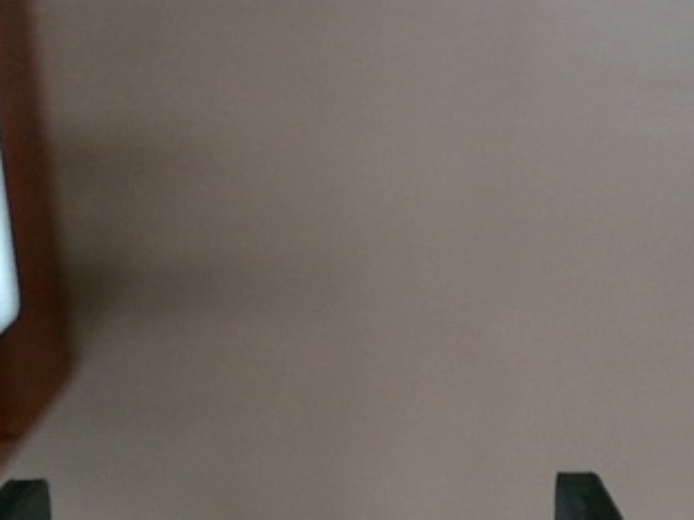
Going straight from the surface at (x=95, y=36) to the surface at (x=505, y=479) covers 426 mm.
The distance separating the surface at (x=580, y=84) and the surface at (x=126, y=139) is roughly 305 mm.
Of the surface at (x=606, y=512) and the surface at (x=172, y=483), the one farther from the camera is the surface at (x=172, y=483).
The camera sees the surface at (x=580, y=84) at a depth of 546 mm.
